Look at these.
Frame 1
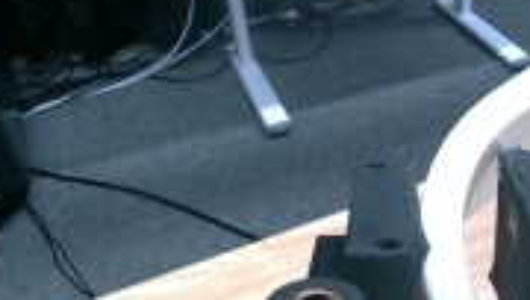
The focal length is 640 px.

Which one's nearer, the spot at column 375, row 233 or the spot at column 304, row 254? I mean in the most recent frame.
the spot at column 375, row 233

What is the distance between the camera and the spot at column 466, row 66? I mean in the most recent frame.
1.85 meters

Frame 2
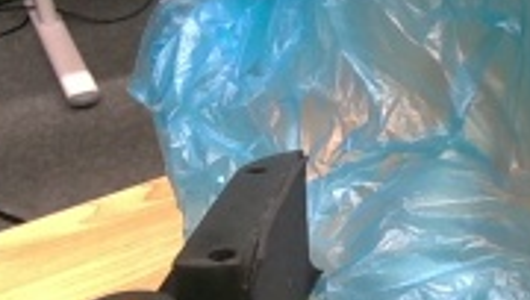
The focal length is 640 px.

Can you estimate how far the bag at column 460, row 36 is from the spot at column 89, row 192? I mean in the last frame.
1.28 meters

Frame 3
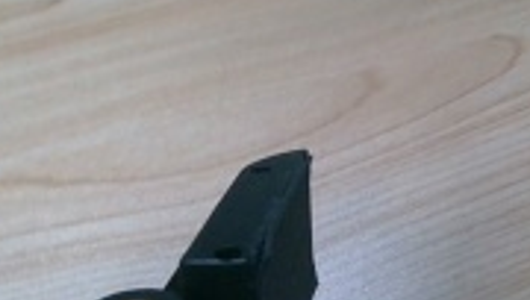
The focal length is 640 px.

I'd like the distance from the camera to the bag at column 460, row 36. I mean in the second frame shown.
0.10 meters

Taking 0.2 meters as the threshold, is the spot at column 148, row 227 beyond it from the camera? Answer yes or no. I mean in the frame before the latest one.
yes

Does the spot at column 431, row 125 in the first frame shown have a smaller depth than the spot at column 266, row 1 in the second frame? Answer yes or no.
no

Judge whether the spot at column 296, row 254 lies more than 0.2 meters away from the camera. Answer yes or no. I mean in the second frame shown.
no

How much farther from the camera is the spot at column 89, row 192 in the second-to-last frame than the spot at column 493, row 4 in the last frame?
1.14 meters

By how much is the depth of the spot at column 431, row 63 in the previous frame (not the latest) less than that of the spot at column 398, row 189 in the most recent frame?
0.04 meters

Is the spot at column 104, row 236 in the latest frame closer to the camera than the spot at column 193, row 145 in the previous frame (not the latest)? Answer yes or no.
no

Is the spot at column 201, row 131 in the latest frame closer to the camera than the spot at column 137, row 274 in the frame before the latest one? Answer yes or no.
yes

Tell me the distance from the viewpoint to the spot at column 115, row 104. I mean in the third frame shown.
0.17 meters

